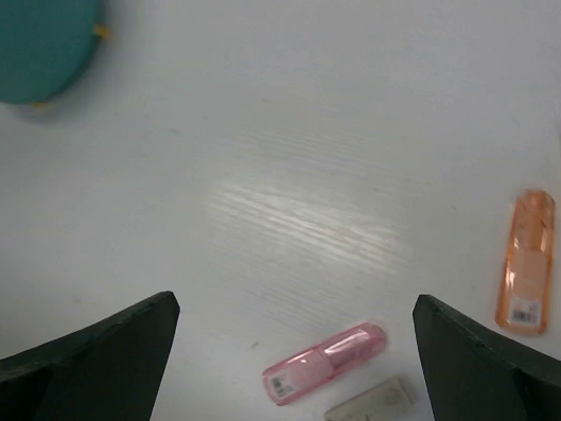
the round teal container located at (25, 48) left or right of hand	Left.
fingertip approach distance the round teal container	223 millimeters.
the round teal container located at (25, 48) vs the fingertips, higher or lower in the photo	Higher.
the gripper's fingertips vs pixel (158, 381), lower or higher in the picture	Higher.
